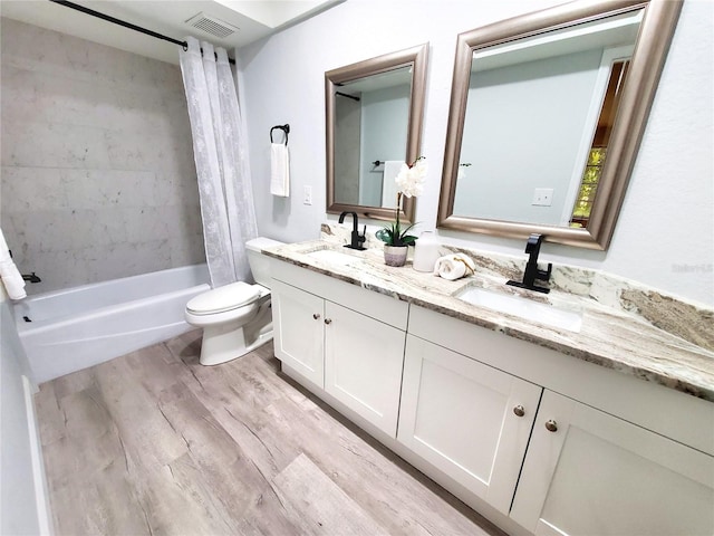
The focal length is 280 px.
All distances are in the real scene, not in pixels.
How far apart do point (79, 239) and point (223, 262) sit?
3.82 feet

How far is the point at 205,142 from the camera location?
1.99 meters

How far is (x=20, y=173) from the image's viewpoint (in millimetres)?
1924

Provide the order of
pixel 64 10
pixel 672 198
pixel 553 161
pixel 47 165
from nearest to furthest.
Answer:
pixel 672 198, pixel 553 161, pixel 64 10, pixel 47 165

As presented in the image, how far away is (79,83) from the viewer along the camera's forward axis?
2.05 meters

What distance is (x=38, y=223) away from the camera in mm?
2035

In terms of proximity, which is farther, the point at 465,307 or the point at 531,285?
the point at 531,285

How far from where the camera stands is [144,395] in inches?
62.7

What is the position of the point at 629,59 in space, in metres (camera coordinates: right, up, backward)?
(0.88, 0.67, -0.89)

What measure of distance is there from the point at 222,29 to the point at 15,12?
1.19 meters

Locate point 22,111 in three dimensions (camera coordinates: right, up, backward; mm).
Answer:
(-2290, 1074, -1888)

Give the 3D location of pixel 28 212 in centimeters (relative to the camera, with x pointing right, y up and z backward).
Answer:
(-237, 40, -199)

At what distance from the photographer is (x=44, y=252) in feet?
6.85

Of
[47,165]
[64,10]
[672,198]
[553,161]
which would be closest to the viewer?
[672,198]

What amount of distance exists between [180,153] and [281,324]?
2102 millimetres

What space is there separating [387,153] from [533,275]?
3.09ft

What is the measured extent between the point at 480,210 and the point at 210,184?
1869 mm

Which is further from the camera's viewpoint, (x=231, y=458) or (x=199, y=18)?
(x=199, y=18)

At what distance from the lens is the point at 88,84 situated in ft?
6.83

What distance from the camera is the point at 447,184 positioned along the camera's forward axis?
1.31 m

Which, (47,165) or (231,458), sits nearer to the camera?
(231,458)

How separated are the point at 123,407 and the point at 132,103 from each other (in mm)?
2341

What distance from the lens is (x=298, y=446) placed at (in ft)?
4.39
